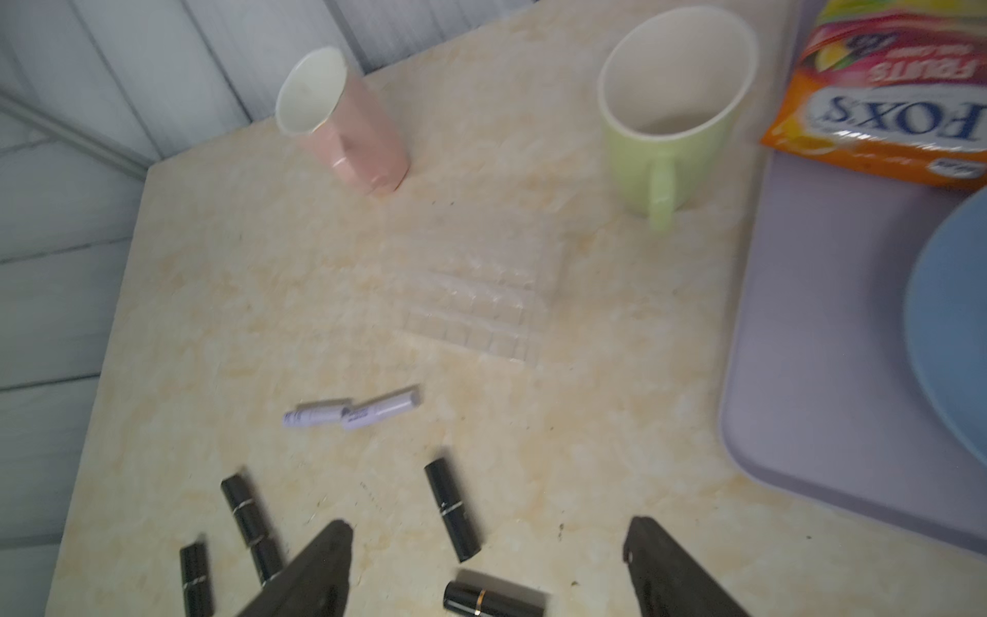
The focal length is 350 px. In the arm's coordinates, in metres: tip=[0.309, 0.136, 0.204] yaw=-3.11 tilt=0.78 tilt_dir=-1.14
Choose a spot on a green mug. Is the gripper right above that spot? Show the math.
Green mug: at (676, 75)
Spot straight below the gripper: (579, 458)
Gap right in the image ≈ 0.085 m
Gap up in the image ≈ 0.237 m
Image right, in the arm's axes = (cos(yaw), sin(yaw)) = (cos(-3.11), sin(-3.11)) = (-1.000, -0.032)
Image up, in the arm's axes = (-sin(yaw), cos(yaw)) = (0.032, -1.000)
Move = gap right * image right + gap up * image up = 0.085 * (-1.000, -0.032) + 0.237 * (0.032, -1.000) = (-0.077, -0.240) m
Target = tip + move = (0.309, 0.136) + (-0.077, -0.240) = (0.232, -0.104) m
Length of the move = sqrt((-0.077)^2 + (-0.240)^2) = 0.252 m
Lined up (within 0.02 m)? 0.252 >= 0.02, so no
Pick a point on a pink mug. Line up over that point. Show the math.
Pink mug: at (320, 82)
Spot straight below the gripper: (579, 458)
Gap right in the image ≈ -0.212 m
Gap up in the image ≈ 0.316 m
Image right, in the arm's axes = (cos(yaw), sin(yaw)) = (cos(-3.11), sin(-3.11)) = (-1.000, -0.032)
Image up, in the arm's axes = (-sin(yaw), cos(yaw)) = (0.032, -1.000)
Move = gap right * image right + gap up * image up = -0.212 * (-1.000, -0.032) + 0.316 * (0.032, -1.000) = (0.222, -0.309) m
Target = tip + move = (0.309, 0.136) + (0.222, -0.309) = (0.531, -0.173) m
Length of the move = sqrt(0.222^2 + (-0.309)^2) = 0.380 m
Already lined up (within 0.02 m)? 0.380 >= 0.02, so no
